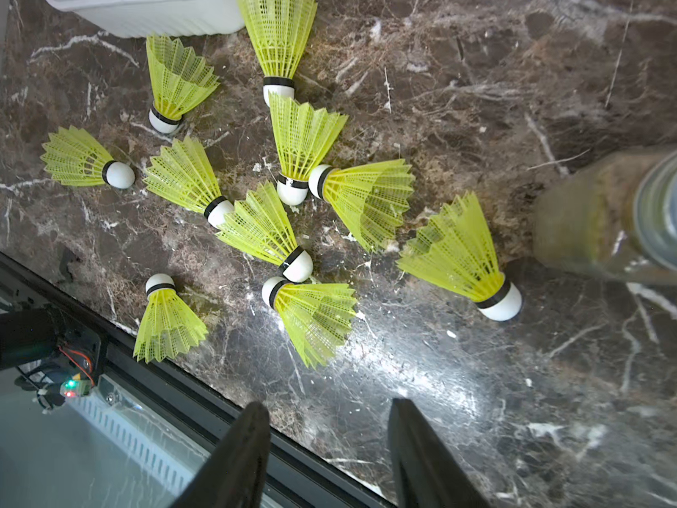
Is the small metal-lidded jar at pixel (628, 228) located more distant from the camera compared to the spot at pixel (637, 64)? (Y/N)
N

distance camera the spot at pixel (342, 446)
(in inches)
9.9 in

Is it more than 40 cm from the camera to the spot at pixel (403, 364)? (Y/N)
N

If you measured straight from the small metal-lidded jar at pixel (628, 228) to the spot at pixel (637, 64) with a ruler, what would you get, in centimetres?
14.6 cm

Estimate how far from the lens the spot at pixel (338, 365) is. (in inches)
9.9 in

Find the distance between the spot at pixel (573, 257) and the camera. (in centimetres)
14.6 cm

